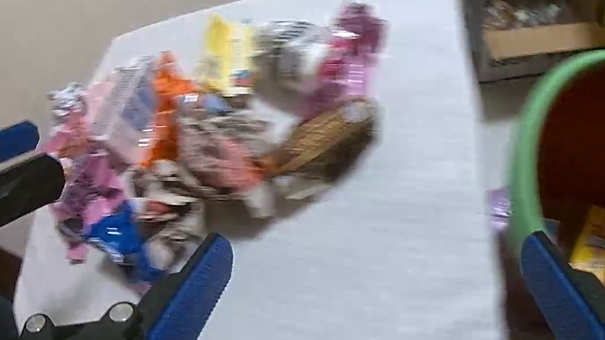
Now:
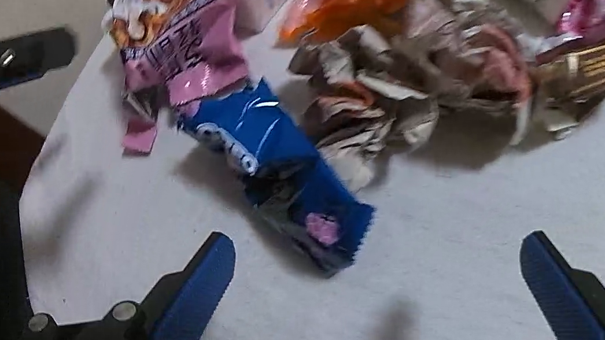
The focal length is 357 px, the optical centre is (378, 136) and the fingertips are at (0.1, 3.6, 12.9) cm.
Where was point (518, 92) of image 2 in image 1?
[236, 185]
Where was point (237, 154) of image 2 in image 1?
[111, 253]
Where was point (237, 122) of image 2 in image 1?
[108, 234]
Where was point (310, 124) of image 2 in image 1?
[142, 228]
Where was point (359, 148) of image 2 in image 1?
[167, 239]
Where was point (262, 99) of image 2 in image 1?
[122, 217]
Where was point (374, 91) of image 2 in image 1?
[162, 203]
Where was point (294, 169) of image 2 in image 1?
[134, 257]
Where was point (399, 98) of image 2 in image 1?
[179, 204]
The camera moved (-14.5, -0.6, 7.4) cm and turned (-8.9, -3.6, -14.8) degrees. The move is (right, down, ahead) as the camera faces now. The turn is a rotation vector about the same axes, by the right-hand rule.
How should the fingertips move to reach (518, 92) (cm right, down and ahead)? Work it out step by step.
In image 1: (236, 185)
Lens distortion: too large to triangulate
Depth by eye ≈ 15.3 cm
Right of the camera ≈ 6.4 cm
Down from the camera ≈ -2.0 cm
Offset = (right, down, depth) − fingertips = (6.4, -2.0, 15.3) − (0.1, 3.6, 12.9) = (6.3, -5.6, 2.4) cm
Would the fingertips close on that exact spot? no
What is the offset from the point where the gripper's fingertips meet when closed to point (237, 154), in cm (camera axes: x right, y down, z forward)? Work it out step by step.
In image 1: (111, 253)
Lens distortion: too large to triangulate
Depth by eye ≈ 15.6 cm
Right of the camera ≈ -6.5 cm
Down from the camera ≈ 0.9 cm
Offset = (right, down, depth) − fingertips = (-6.5, 0.9, 15.6) − (0.1, 3.6, 12.9) = (-6.6, -2.7, 2.7) cm
Would the fingertips close on that exact spot? no
